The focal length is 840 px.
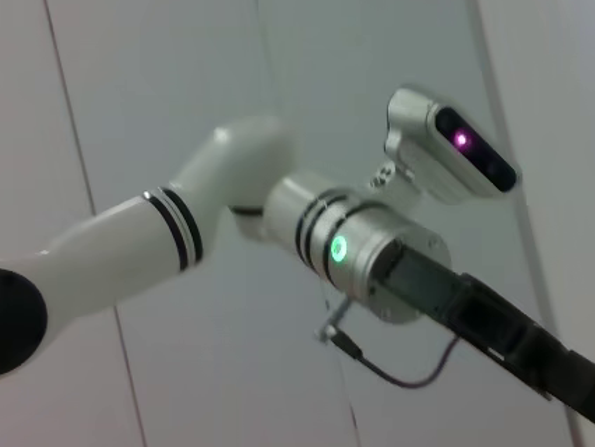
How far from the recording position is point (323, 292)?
1433 millimetres

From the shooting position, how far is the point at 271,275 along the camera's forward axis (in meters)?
1.44

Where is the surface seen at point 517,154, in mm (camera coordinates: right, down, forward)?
(353, -111, 1334)

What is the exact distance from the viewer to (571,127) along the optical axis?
1.09 metres

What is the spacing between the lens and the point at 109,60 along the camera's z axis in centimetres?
144.9

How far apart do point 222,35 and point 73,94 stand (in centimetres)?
26.8

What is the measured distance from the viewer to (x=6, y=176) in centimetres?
144.0

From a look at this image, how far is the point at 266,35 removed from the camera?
1.45 meters

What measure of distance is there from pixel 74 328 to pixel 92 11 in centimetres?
53.1

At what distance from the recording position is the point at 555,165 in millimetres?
1184

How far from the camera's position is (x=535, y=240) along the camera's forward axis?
1.37 meters

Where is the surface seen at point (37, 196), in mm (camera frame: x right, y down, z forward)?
(-429, -46, 1440)

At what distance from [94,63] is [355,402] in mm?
720

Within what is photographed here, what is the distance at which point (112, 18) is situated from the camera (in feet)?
4.76

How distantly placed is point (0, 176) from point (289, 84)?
19.69 inches

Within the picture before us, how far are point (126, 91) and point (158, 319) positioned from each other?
0.39m

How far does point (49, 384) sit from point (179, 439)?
8.92 inches

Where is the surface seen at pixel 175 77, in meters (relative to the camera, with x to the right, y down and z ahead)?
(-0.208, -0.249, 1.450)
